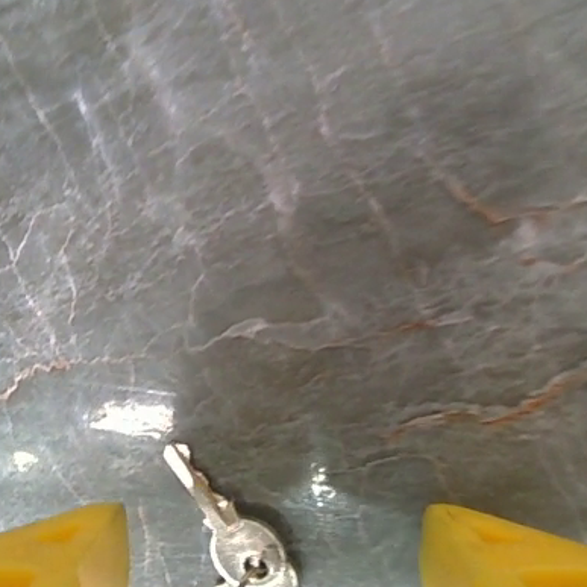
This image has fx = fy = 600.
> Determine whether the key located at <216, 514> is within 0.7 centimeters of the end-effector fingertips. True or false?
false
